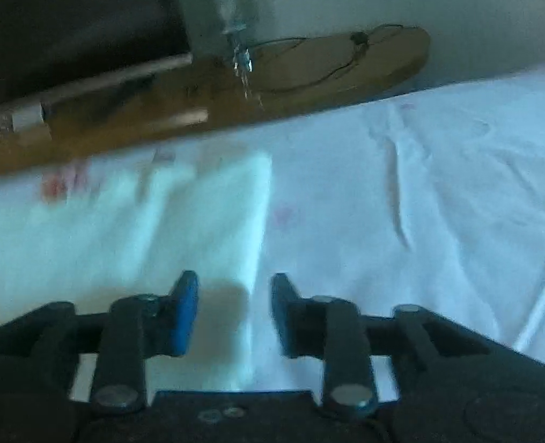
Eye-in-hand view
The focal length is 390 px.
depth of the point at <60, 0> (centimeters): 62.4
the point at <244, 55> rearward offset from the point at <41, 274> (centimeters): 60.4
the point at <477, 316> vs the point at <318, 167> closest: point at <477, 316>
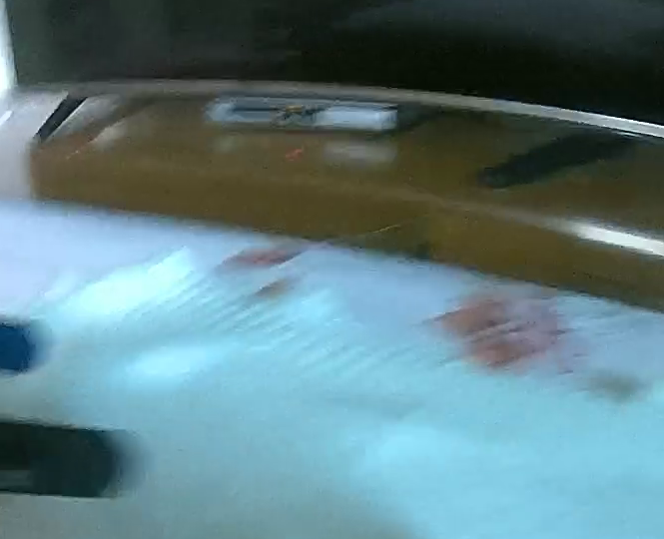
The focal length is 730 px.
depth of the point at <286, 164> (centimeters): 88.1
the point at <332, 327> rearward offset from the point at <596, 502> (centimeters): 10.6
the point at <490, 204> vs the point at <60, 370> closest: point at <60, 370>
